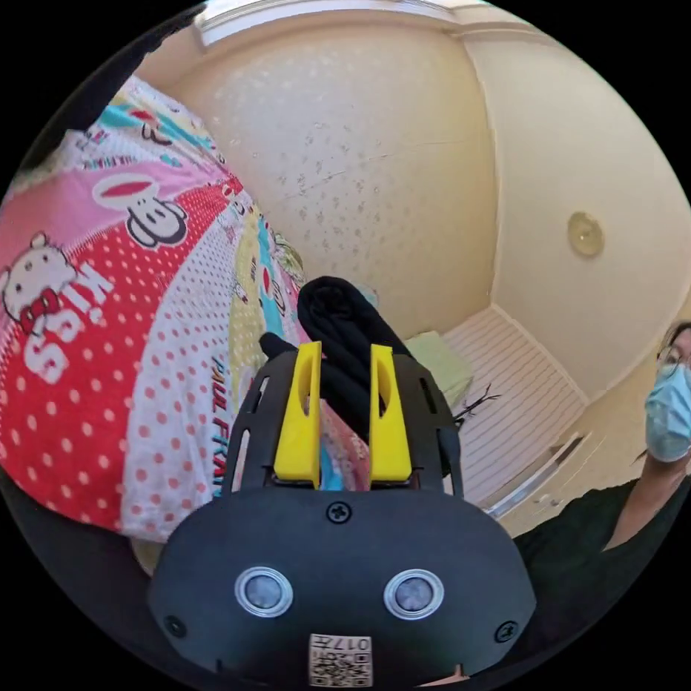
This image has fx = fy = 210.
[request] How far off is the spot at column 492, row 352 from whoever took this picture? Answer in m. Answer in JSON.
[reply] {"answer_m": 2.21}
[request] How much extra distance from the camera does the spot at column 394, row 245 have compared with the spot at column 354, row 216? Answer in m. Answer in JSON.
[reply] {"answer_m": 0.24}
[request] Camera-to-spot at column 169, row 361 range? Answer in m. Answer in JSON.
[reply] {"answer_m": 0.14}
